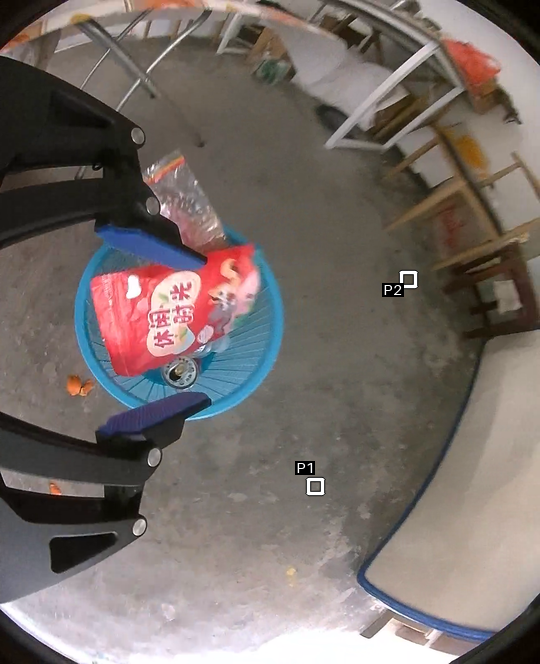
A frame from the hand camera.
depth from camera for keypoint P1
From the viewpoint of this photo, keypoint P1 is 51.7 centimeters away.
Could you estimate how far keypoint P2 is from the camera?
By my estimate, keypoint P2 is 84.4 centimeters from the camera.
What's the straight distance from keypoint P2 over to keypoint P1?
The distance of keypoint P2 from keypoint P1 is about 77.3 centimeters.
